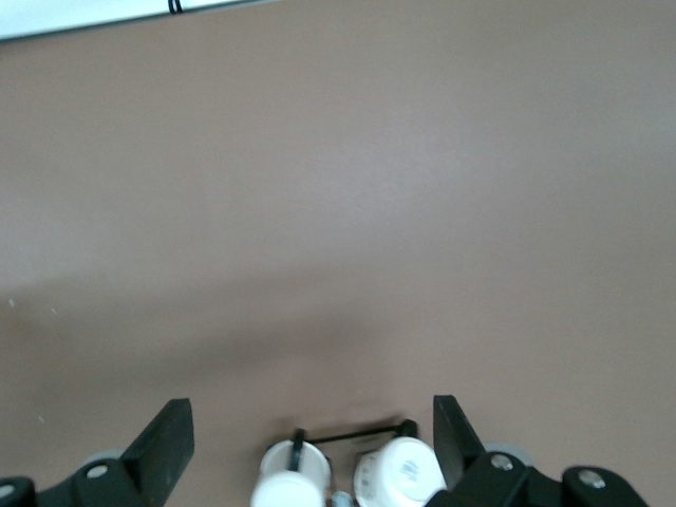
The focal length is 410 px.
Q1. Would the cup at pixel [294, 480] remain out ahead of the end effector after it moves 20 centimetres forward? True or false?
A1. true

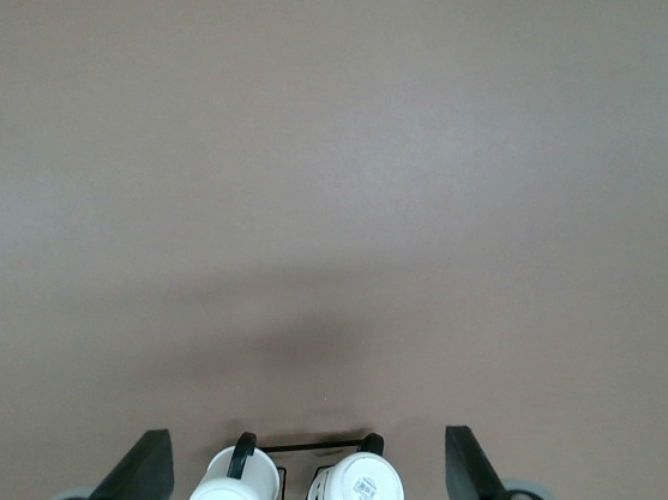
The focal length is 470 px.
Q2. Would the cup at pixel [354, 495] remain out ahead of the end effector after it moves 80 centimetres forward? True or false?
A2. false

